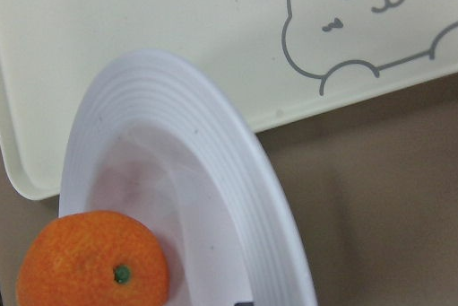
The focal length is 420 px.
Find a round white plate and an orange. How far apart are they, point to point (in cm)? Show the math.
Round white plate: pixel (162, 153), depth ≈ 18.4 cm
Orange: pixel (93, 282), depth ≈ 19.4 cm
Difference in the image plane ≈ 6.8 cm
Depth difference = 19.4 − 18.4 = 1.0 cm
Straight-line distance = √(difference in the image plane² + depth difference²) = √(6.8² + 1.0²) = 6.9 cm
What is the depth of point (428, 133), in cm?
20.5
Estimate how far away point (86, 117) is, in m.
0.217
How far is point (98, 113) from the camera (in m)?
0.204
